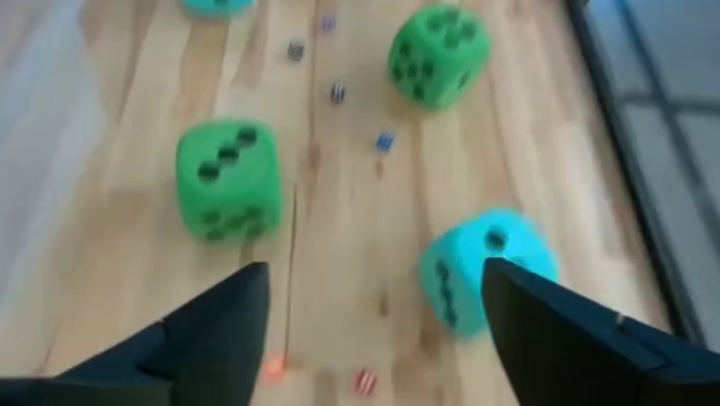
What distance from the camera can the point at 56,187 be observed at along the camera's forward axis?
39.4cm

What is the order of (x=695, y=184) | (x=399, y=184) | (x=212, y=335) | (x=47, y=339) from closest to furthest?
(x=212, y=335) → (x=47, y=339) → (x=399, y=184) → (x=695, y=184)

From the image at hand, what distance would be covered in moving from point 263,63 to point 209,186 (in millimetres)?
223

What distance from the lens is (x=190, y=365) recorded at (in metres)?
0.062

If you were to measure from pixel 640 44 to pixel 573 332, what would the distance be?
8.394 feet

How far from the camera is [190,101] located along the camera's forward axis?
0.466 m

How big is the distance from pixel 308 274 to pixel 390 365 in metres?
0.103

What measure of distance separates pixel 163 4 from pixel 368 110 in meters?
0.272

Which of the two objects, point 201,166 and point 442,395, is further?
point 442,395

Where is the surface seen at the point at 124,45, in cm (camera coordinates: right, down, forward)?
(-25.6, -17.0, 48.6)

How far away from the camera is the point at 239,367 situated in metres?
0.083

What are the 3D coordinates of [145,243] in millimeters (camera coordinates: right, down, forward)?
(-184, 35, 385)

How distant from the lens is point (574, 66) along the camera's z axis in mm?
602

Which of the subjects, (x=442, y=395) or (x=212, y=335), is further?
(x=442, y=395)

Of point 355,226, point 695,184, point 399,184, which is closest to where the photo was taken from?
point 355,226

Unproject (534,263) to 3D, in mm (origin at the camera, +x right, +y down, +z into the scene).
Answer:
(133, 46, 355)

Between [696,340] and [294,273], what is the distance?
365mm

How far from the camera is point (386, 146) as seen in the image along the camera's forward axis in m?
0.475

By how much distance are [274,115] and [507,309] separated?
416mm

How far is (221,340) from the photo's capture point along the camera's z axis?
0.241ft

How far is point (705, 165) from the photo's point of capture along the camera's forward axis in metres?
1.849

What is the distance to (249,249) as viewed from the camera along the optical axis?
400 mm

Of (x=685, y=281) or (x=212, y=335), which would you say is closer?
(x=212, y=335)
